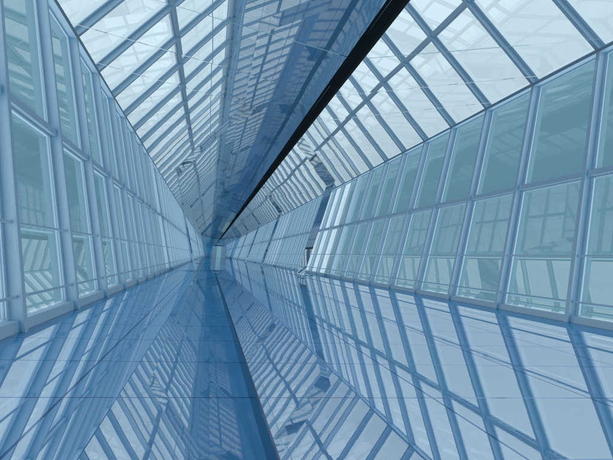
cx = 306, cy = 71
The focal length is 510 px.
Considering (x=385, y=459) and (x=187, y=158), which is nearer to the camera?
(x=385, y=459)

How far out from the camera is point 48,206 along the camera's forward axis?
2068 centimetres

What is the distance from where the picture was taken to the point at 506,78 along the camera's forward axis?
10.1m

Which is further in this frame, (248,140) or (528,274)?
(528,274)

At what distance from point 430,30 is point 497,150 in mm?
35218

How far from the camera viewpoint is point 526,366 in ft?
13.1

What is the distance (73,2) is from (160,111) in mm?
5824

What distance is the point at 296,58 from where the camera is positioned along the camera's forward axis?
8042mm

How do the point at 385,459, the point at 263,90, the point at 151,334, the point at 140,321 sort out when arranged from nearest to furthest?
the point at 385,459
the point at 151,334
the point at 140,321
the point at 263,90

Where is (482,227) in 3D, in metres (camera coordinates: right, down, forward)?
(11.87, 10.49, 34.23)

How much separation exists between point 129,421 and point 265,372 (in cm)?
127

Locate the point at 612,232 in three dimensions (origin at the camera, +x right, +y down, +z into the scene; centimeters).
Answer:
(2396, 1252, 3966)

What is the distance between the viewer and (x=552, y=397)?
10.0 ft

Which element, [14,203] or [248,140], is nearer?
[14,203]

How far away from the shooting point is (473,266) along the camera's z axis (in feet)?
106

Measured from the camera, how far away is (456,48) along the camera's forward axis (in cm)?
780

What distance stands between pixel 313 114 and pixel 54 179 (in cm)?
563

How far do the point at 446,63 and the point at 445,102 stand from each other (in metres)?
3.15

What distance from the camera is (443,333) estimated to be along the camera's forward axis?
5.62 metres

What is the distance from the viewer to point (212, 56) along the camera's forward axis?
29.0 ft

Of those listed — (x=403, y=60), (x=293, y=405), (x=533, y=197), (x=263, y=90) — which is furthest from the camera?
(x=533, y=197)

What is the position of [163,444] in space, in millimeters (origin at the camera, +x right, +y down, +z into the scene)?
(-578, 1499, 2042)

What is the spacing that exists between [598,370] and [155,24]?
276 inches
